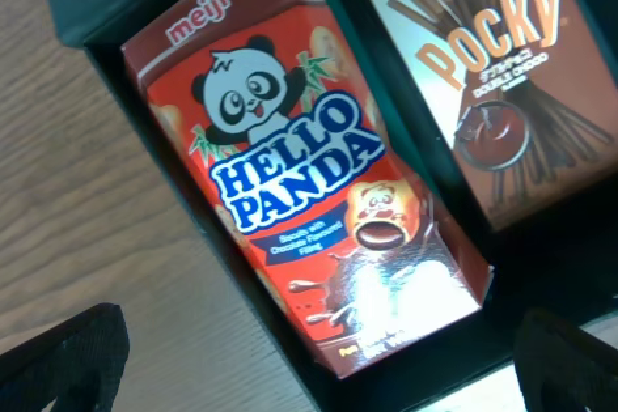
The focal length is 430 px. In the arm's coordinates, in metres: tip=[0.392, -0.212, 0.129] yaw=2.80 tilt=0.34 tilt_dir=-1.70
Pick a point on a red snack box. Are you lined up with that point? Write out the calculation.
Red snack box: pixel (373, 271)
Spot straight below the gripper: (325, 258)
Gap right in the picture ~ 0.016 m
Gap up in the picture ~ -0.004 m
Picture right, in the arm's axes = (cos(yaw), sin(yaw)) = (cos(2.80), sin(2.80)) = (-0.942, 0.335)
Picture up, in the arm's axes = (-sin(yaw), cos(yaw)) = (-0.335, -0.942)
Move = gap right * picture right + gap up * picture up = 0.016 * (-0.942, 0.335) + (-0.004) * (-0.335, -0.942) = (-0.014, 0.009) m
New position = tip + move = (0.392, -0.212) + (-0.014, 0.009) = (0.378, -0.203) m
Distance to move = sqrt((-0.014)**2 + 0.009**2) = 0.017 m
Lined up (within 0.02 m)? 0.017 < 0.02, so yes
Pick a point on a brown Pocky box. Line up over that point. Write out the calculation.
Brown Pocky box: pixel (475, 3)
Spot straight below the gripper: (325, 258)
Gap right in the picture ~ 0.062 m
Gap up in the picture ~ 0.098 m
Picture right, in the arm's axes = (cos(yaw), sin(yaw)) = (cos(2.80), sin(2.80)) = (-0.942, 0.335)
Picture up, in the arm's axes = (-sin(yaw), cos(yaw)) = (-0.335, -0.942)
Move = gap right * picture right + gap up * picture up = 0.062 * (-0.942, 0.335) + 0.098 * (-0.335, -0.942) = (-0.091, -0.072) m
New position = tip + move = (0.392, -0.212) + (-0.091, -0.072) = (0.301, -0.284) m
Distance to move = sqrt((-0.091)**2 + (-0.072)**2) = 0.116 m
Already lined up (within 0.02 m)? 0.116 >= 0.02, so no
